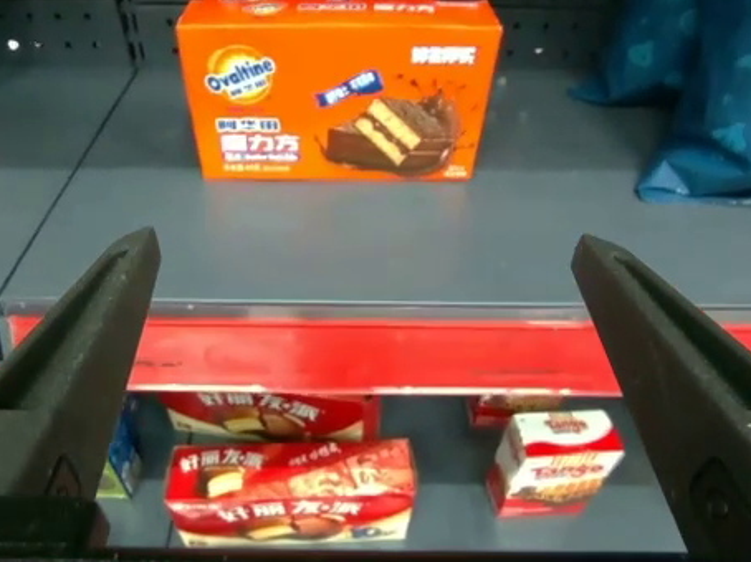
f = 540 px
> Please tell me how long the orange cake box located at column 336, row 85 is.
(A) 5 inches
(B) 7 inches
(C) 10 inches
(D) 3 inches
B
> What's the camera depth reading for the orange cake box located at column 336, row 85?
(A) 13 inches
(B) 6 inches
A
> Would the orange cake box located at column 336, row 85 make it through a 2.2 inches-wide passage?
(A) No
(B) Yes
A
